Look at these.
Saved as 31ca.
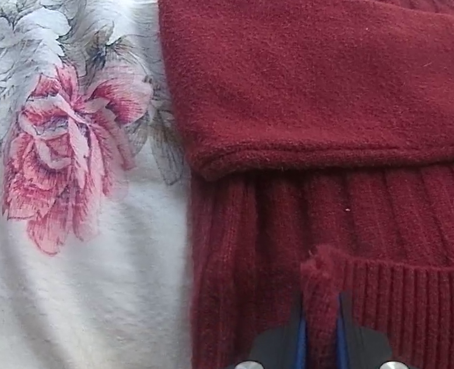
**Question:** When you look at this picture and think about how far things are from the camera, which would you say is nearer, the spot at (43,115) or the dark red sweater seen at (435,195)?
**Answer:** Pretty sure it's the dark red sweater seen at (435,195).

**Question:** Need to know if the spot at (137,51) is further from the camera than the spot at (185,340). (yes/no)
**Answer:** yes

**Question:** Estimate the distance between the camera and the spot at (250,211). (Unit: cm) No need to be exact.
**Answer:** About 17 cm from the camera.

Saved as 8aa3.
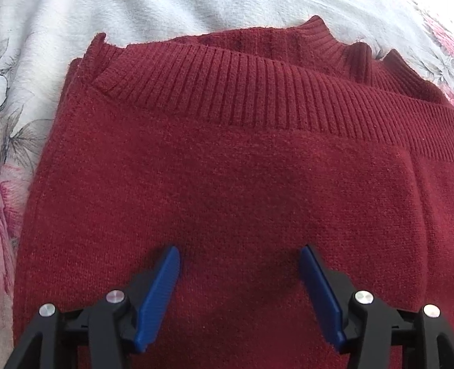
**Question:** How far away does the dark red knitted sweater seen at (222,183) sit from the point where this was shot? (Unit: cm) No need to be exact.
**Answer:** Roughly 13 cm from the viewpoint.

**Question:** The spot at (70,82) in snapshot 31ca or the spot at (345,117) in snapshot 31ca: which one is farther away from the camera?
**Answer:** The spot at (70,82) in snapshot 31ca, I'd say.

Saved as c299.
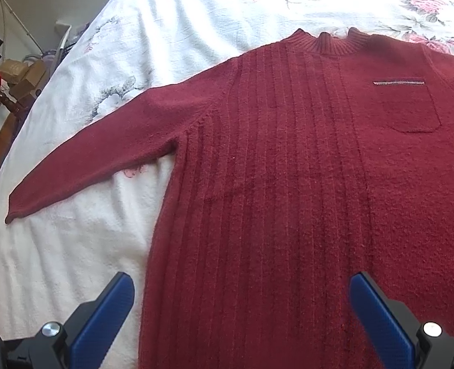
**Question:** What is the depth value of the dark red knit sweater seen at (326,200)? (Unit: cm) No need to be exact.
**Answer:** 25 cm.

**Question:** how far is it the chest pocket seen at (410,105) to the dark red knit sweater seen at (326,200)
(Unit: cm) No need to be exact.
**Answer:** About 20 cm apart.

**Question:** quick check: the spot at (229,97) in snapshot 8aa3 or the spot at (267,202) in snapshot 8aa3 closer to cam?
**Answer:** The spot at (267,202) in snapshot 8aa3 is nearer the lens.

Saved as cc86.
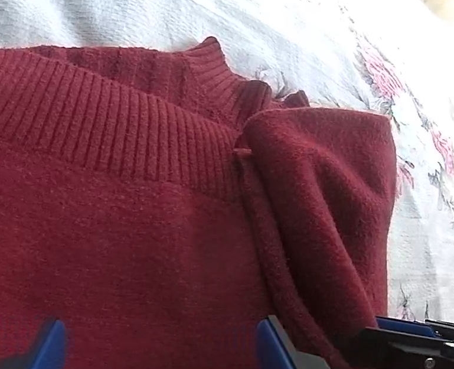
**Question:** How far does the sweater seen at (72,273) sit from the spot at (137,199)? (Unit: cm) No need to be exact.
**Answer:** My estimate is 5 cm.

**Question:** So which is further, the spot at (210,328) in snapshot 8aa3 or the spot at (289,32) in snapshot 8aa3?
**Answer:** The spot at (289,32) in snapshot 8aa3, it's more distant.

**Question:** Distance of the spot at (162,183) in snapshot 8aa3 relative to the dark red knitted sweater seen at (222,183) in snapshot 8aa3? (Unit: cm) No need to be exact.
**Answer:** Straight line: 3 cm.

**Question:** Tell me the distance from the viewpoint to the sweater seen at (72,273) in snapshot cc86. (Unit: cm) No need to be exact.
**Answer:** Its depth is about 15 cm.

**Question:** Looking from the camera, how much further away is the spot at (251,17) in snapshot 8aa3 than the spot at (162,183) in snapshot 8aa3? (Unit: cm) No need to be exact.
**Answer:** Just about 8 cm.

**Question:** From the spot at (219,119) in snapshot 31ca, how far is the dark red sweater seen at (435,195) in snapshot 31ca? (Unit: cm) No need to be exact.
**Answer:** Around 12 cm, point to point.

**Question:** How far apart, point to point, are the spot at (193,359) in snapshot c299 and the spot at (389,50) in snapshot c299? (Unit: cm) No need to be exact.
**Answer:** About 51 cm, straight-line.

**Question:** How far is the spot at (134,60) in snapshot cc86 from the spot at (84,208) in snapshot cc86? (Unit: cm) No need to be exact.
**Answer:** I'd say 12 cm.

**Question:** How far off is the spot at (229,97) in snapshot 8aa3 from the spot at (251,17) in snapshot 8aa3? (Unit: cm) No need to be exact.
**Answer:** That's roughly 13 cm.

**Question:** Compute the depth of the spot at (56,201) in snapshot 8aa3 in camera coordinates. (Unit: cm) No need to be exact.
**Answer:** Looks like 10 cm.

